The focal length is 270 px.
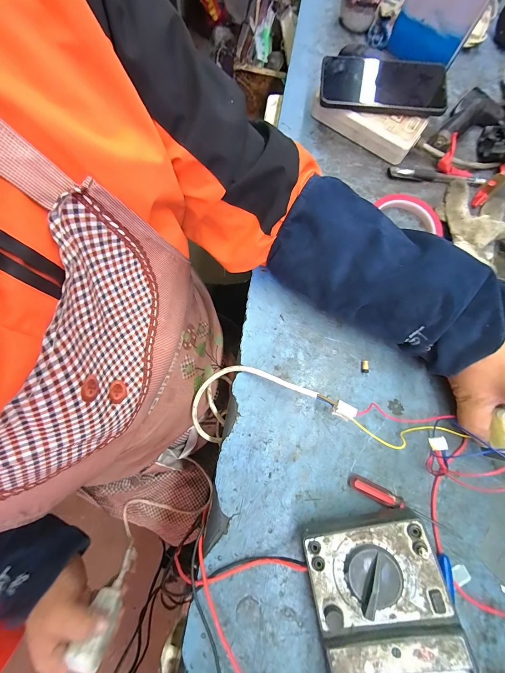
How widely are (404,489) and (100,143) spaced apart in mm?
399

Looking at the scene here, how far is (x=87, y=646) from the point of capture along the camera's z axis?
0.980ft

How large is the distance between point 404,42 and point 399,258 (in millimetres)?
395

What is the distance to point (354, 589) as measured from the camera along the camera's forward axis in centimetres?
23.2

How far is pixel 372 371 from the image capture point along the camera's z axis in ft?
1.039

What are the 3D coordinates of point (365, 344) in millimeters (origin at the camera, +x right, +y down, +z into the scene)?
(137, 10, 325)

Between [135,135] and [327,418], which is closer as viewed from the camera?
[135,135]

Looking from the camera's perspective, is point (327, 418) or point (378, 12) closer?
point (327, 418)

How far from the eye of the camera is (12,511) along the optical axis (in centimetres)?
19.6

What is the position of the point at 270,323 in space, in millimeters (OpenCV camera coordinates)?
(22, -15, 327)

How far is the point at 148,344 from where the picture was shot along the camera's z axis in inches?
9.01

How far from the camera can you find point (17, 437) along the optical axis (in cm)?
14.9

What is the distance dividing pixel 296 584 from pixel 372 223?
365mm

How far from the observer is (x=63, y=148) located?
0.460 ft

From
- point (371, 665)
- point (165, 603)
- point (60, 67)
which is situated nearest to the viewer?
point (60, 67)

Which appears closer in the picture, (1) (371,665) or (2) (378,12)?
(1) (371,665)

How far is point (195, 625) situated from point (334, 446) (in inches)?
8.56

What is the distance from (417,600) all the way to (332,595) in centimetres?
6.9

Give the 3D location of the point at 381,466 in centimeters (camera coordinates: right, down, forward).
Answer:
(14.2, 14.3, 29.6)

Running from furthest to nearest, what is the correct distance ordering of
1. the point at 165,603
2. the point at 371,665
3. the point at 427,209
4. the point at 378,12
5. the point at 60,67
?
the point at 165,603, the point at 378,12, the point at 427,209, the point at 371,665, the point at 60,67

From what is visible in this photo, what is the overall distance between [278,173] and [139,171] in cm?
12.0

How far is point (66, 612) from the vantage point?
0.306m

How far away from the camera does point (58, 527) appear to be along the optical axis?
37.2 centimetres
